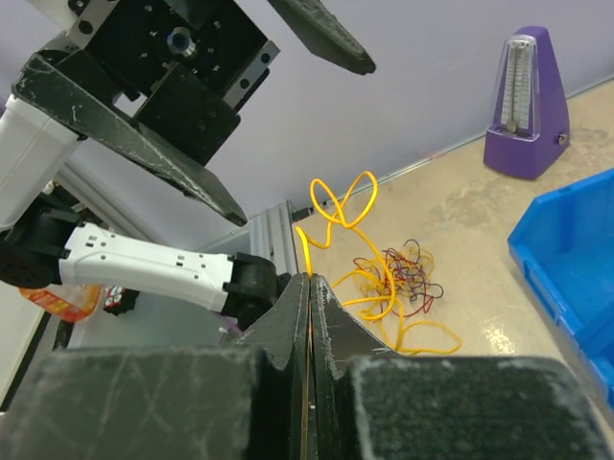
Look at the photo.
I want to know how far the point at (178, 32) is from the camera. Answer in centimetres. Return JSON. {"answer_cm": 20.4}
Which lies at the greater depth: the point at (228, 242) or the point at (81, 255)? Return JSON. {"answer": "point at (228, 242)"}
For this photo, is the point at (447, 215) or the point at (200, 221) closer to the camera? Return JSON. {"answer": "point at (447, 215)"}
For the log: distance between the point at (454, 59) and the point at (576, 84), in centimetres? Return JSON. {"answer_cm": 25.2}
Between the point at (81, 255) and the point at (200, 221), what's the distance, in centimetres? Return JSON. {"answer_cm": 37.8}
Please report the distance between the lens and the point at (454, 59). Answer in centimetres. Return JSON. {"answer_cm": 64.3}
